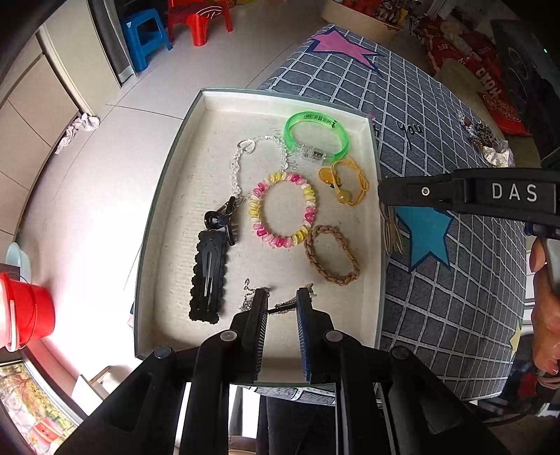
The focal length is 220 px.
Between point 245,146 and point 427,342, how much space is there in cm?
31.8

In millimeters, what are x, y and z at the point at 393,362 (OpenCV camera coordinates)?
(40, 45, 62)

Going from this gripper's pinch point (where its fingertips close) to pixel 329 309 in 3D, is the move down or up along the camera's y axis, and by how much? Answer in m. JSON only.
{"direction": "down", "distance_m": 0.030}

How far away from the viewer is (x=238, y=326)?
92 millimetres

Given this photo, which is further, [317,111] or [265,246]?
[317,111]

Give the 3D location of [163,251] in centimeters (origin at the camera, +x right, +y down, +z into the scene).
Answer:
(-11.2, 1.1, 18.1)

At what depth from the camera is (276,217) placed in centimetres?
20.1

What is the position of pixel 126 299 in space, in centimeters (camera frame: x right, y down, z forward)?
(-59.7, 23.0, 64.3)

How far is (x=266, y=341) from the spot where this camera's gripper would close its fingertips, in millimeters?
74

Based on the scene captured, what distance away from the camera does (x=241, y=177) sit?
0.677 ft

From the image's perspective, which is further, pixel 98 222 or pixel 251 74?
pixel 251 74

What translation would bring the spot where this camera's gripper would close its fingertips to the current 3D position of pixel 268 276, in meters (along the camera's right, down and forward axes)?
(-0.012, -0.002, 0.058)

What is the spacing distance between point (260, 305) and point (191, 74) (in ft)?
4.478

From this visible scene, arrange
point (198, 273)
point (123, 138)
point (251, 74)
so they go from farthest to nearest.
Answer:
point (251, 74)
point (123, 138)
point (198, 273)

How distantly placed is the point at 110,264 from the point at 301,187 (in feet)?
2.775

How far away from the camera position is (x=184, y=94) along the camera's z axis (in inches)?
33.75

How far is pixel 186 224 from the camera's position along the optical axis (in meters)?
0.190

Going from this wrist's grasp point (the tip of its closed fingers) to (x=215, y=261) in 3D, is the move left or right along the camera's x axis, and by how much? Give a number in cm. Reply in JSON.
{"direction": "left", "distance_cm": 5.8}

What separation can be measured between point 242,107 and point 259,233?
16.1cm

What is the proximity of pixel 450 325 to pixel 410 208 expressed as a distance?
0.575ft

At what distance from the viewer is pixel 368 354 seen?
0.235ft

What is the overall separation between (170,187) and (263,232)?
0.333 ft

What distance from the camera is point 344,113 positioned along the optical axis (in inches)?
8.69

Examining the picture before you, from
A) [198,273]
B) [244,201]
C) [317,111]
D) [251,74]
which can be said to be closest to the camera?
[198,273]

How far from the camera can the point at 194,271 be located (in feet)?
0.579

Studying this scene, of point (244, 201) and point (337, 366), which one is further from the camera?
point (244, 201)

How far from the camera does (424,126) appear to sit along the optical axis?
0.940ft
